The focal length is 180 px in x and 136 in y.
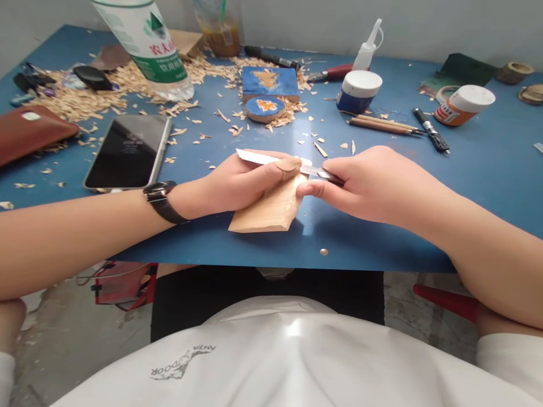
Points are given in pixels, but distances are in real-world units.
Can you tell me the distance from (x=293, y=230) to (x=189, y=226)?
4.91 inches

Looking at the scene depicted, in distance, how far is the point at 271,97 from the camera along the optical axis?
1.017 ft

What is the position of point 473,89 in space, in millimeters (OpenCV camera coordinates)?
(340, -256, 255)

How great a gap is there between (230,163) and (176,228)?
0.124 m

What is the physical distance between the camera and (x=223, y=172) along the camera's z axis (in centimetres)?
17.8

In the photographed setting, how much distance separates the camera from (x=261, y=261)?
0.215 metres

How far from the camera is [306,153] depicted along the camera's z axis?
0.273m

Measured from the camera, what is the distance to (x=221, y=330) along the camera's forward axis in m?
0.226

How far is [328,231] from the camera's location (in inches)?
8.63

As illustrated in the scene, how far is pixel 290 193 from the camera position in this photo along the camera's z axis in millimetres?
156

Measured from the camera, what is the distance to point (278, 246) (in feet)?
0.709

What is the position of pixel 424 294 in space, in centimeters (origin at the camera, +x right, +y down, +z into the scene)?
(88.5, 70.7, 89.3)

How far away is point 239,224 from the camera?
0.636 feet

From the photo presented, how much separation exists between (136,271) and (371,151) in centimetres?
136.9

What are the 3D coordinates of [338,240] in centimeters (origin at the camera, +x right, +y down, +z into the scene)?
(8.6, 6.2, 21.4)

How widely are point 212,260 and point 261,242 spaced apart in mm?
64

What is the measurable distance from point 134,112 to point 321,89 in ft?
1.102
